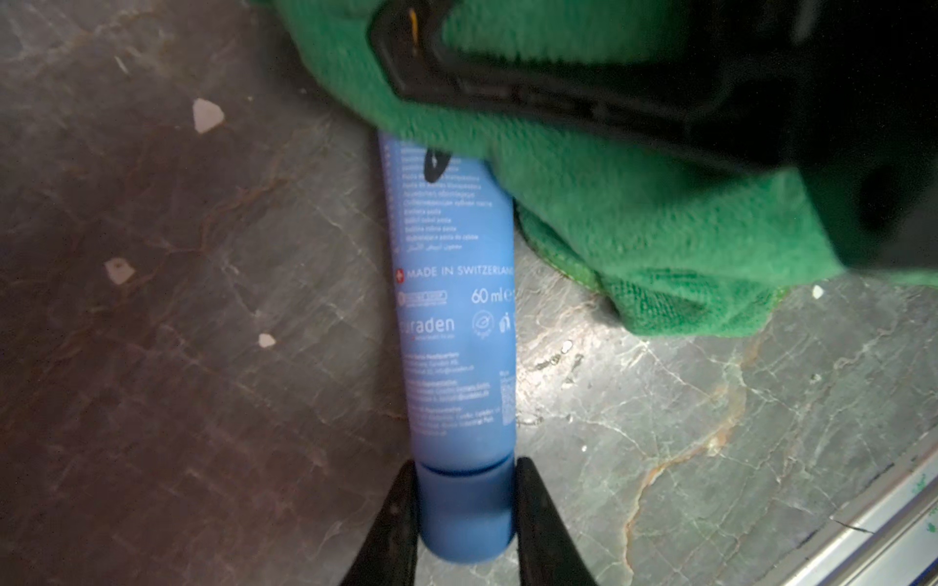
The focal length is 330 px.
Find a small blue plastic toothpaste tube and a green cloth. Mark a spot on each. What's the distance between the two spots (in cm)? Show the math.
Small blue plastic toothpaste tube: at (451, 216), depth ≈ 8.3 cm
Green cloth: at (695, 242), depth ≈ 6.8 cm
Offset across the image ≈ 5.2 cm
Depth offset = 8.3 − 6.8 = 1.5 cm
Distance = √(offset across the image² + depth offset²) = √(5.2² + 1.5²) = 5.4 cm
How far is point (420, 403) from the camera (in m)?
0.084
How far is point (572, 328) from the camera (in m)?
0.113
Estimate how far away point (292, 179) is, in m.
0.099
